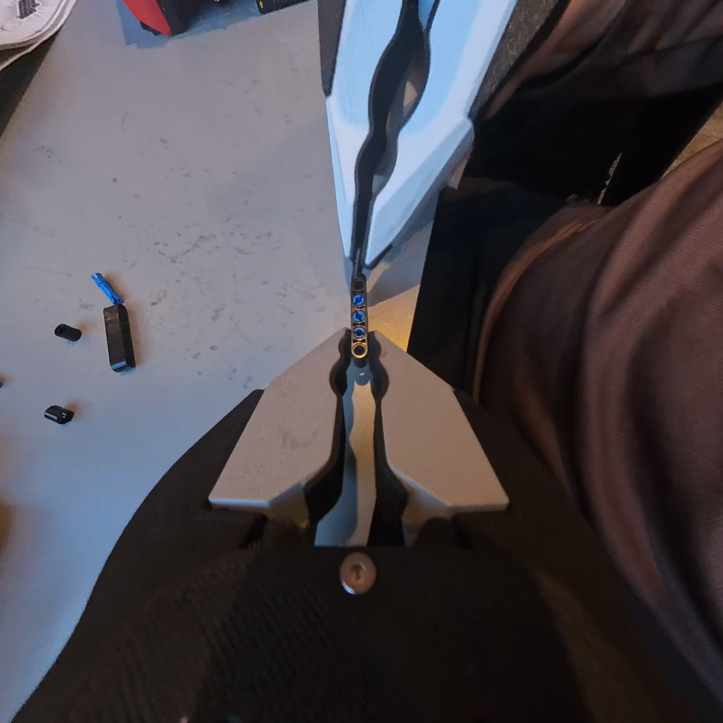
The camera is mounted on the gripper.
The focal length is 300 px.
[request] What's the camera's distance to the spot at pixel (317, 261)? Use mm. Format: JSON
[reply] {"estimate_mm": 175}
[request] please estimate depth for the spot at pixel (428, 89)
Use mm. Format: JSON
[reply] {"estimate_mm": 110}
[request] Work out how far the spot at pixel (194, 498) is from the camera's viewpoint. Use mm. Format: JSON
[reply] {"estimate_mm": 65}
